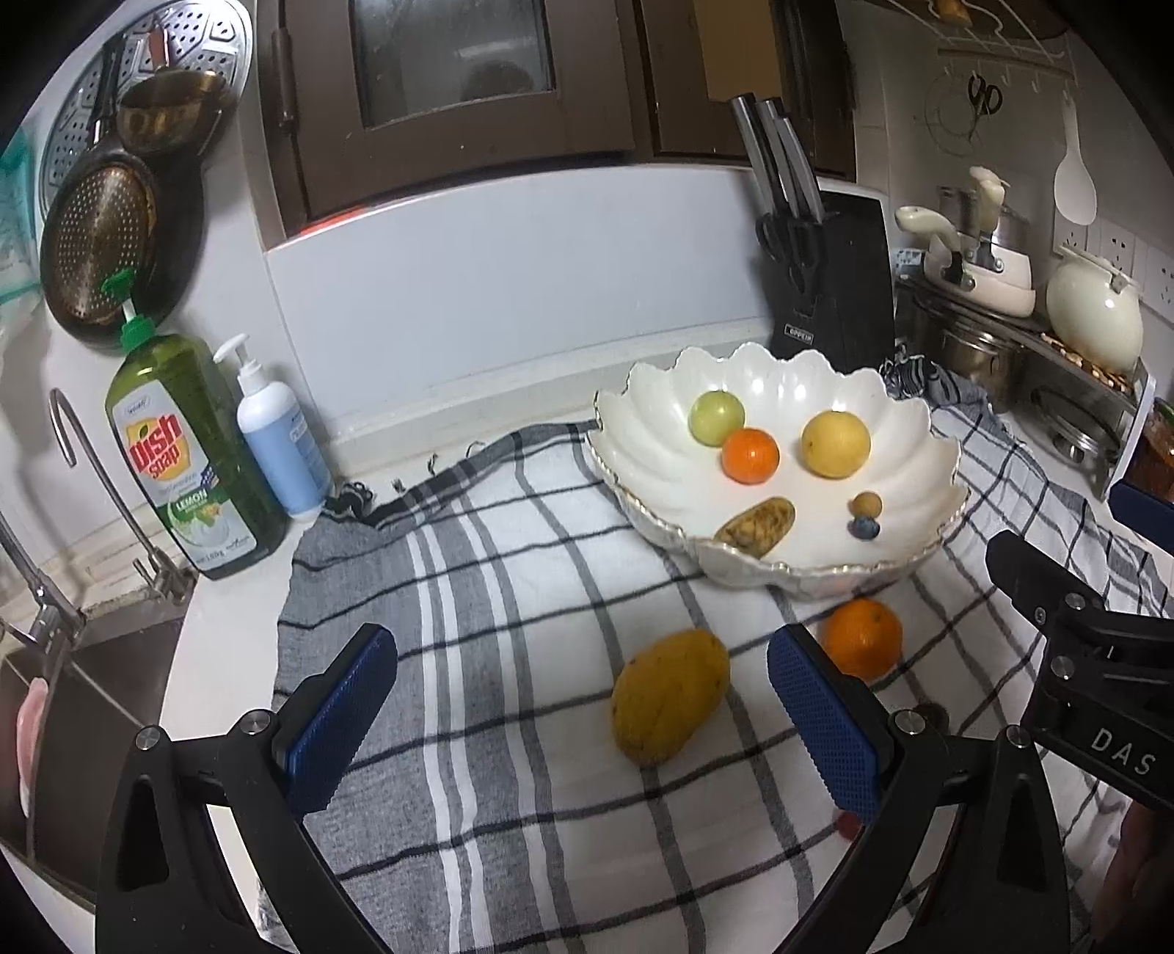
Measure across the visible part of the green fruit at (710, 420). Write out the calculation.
Physical size ≈ 5.1 cm
Edges: (692, 436), (737, 398)
Size in the image = √((737 - 692)² + (436 - 398)²) = 59 px
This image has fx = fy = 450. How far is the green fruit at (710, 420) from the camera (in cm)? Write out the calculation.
Depth = focal length · physical size / size in the image = 450 · 5.1 / 59 = 38.9 cm
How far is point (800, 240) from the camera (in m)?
0.348
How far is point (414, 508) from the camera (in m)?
0.357
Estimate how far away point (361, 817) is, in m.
0.173
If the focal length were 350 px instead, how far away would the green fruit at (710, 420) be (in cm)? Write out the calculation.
Depth = focal length · physical size / size in the image = 350 · 5.1 / 59 = 30.3 cm
